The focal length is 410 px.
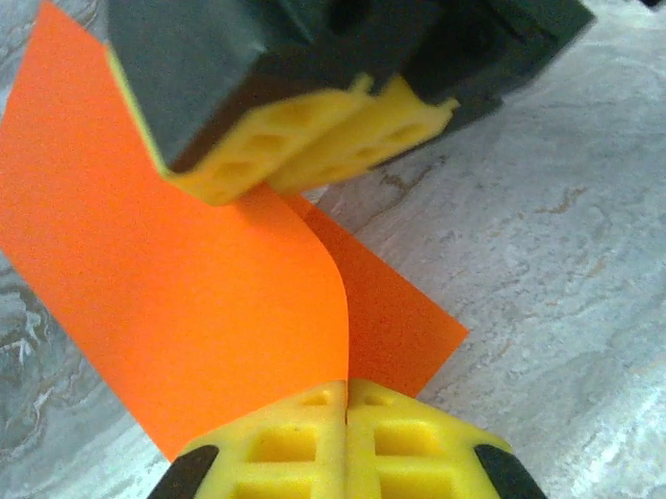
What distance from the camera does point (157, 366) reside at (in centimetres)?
14.3

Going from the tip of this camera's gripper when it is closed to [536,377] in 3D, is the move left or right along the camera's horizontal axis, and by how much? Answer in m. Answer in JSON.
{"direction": "right", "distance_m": 0.057}

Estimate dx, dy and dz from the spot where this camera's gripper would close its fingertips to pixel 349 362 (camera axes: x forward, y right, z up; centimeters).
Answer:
(3.6, 0.2, 0.0)

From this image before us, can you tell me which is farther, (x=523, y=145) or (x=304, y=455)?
(x=523, y=145)

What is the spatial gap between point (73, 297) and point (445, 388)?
0.142 meters

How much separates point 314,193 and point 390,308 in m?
0.048

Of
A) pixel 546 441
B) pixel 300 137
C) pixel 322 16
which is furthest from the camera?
pixel 546 441

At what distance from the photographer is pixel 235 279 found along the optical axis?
13.0 cm

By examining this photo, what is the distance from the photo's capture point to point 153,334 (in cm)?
14.3

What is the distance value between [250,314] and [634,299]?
0.375ft

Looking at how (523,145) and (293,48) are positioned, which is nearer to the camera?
(293,48)

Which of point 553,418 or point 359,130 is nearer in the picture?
point 359,130

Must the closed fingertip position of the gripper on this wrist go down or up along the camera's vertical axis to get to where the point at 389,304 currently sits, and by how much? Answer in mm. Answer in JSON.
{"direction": "up", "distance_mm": 18}

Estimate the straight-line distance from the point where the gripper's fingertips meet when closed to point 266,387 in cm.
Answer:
4.7

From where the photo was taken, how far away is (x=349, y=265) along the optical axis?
13.7 cm

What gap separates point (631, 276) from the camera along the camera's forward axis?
0.117m

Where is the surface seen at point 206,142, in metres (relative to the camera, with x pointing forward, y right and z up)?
(0.062, -0.020, 0.016)

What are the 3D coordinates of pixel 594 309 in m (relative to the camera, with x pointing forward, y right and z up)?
(0.118, 0.075, -0.017)

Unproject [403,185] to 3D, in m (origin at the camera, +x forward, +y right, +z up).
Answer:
(0.138, 0.022, 0.022)

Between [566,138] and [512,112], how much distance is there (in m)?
0.019

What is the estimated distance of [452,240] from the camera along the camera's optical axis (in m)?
0.131

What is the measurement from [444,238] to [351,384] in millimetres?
64

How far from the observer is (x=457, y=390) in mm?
124

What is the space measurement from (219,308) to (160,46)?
88 mm

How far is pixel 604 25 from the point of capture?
13.0 cm

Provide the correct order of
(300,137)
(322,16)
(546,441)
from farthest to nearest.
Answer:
(546,441) → (300,137) → (322,16)

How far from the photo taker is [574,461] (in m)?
0.114
